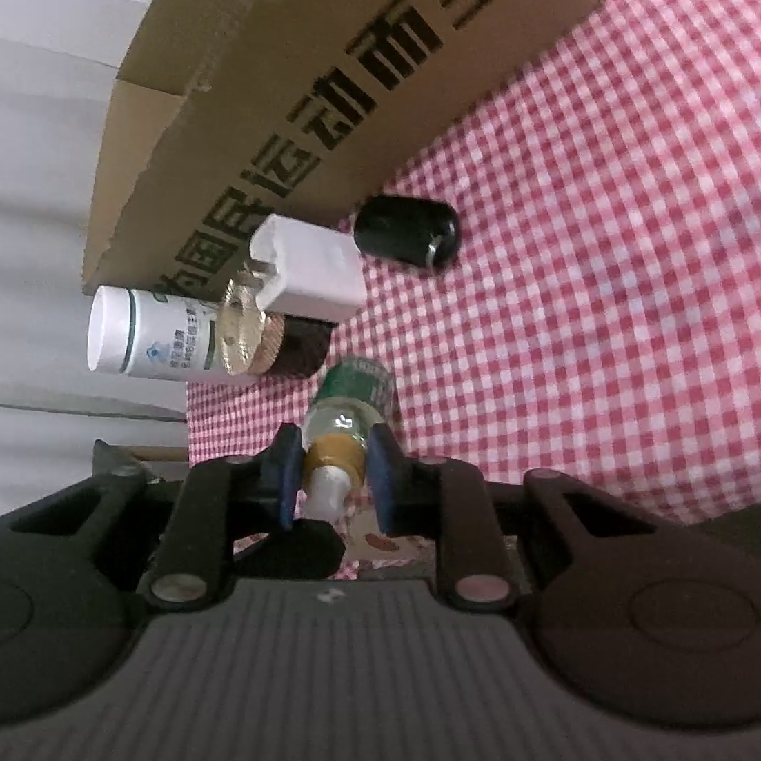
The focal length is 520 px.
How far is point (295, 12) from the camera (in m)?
0.151
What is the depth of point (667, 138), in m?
0.135
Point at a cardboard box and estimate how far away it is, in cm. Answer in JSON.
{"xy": [314, 36], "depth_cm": 16.2}
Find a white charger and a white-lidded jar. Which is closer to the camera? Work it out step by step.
White charger: at (314, 266), depth ~ 24.1 cm
White-lidded jar: at (141, 332), depth ~ 27.6 cm
Depths: 24.1 < 27.6
Closer: white charger
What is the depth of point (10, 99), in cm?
113.2
